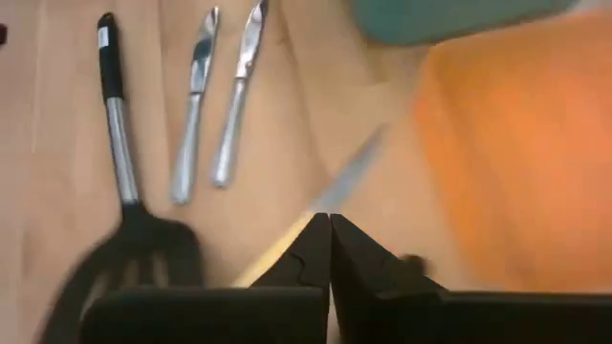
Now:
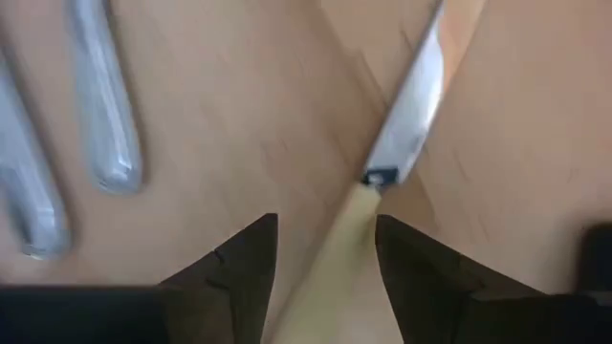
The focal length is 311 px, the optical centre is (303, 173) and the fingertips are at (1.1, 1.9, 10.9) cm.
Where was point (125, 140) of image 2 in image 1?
[226, 164]
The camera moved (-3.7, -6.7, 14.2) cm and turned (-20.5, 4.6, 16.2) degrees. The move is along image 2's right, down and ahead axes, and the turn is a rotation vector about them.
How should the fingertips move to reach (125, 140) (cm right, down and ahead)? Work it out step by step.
In image 1: (226, 164)
Lens distortion: small
Without the rotation = (226, 164) rotated by (20.5, -4.6, -16.2) degrees = (177, 75)
Shift in y = 75 − 140 = -65 px
Pixels from centre = 75 − 173 = -98 px
Depth = (focal length × move down − pixels from centre × move ahead) / shift = (311 × (-6.7) − (-98) × 14.2) / (-65) = (-2083.7 − (-1391.6)) / (-65) = -692.1 / (-65) = 10.6 cm
Right of the camera = (x − centre x) × depth / focal length = (125 − 303) × 10.6 / 311 = -6.1 cm
Down from the camera = (y − centre y) × depth / focal length = (140 − 173) × 10.6 / 311 = -1.1 cm
Offset = (right, down, depth) − fingertips = (-6.1, -1.1, 10.6) − (1.1, 1.9, 10.9) = (-7.2, -3.0, -0.3) cm
Would the fingertips close on that exact spot? no
